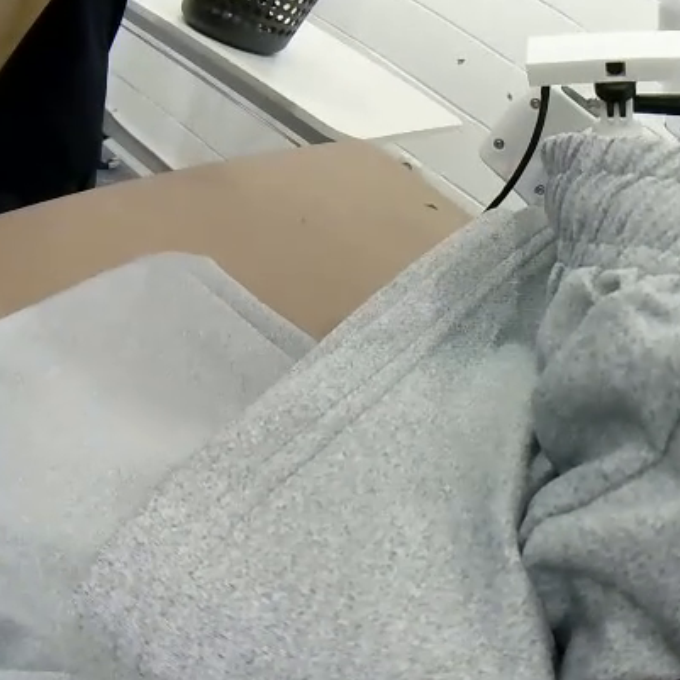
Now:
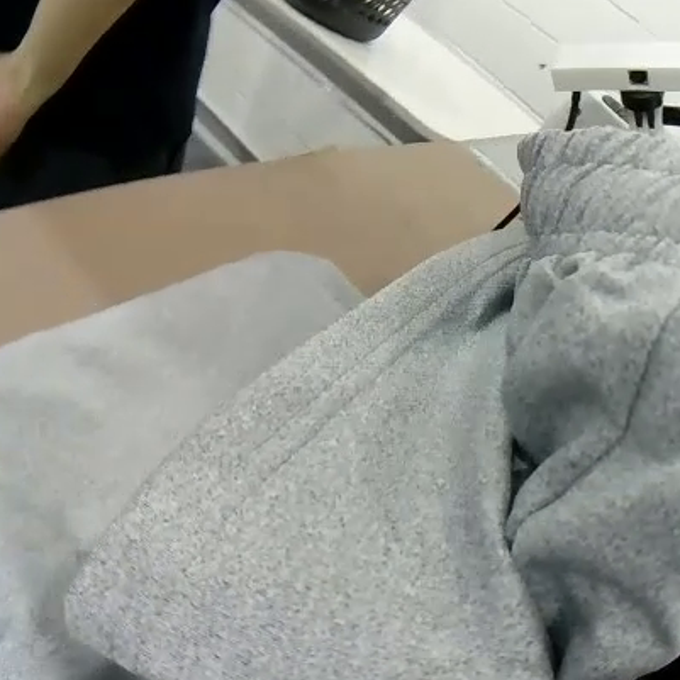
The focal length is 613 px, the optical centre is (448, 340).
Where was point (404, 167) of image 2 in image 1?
[302, 166]
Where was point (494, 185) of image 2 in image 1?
[400, 176]
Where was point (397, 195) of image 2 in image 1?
[293, 194]
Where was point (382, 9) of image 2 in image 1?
[282, 20]
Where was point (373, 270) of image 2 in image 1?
[263, 264]
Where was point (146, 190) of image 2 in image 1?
[37, 213]
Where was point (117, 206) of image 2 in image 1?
[10, 230]
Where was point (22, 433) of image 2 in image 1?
out of view
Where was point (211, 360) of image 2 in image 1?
[93, 359]
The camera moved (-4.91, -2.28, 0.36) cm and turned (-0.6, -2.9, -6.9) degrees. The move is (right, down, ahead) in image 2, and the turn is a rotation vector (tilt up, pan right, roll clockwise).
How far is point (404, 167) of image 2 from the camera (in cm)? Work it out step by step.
Same point in image 1: (302, 166)
Lens distortion: too large to triangulate
Depth ≈ 56.8 cm
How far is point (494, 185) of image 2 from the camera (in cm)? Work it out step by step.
Same point in image 1: (400, 176)
Lens distortion: small
With the camera's turn undone = (400, 176) rotated by (0.6, 2.9, 6.9) degrees = (451, 167)
Parallax in x = 451 - 494 = -43 px
Pixels from centre = 451 - 448 = 3 px
Depth = (focal length × move right - pixels from centre × move ahead) / parallax = (613 × (-4.91) - 3 × 0.36) / (-43) = (-3009.83 - 1.08) / (-43) = -3010.91 / (-43) = 70.0 cm
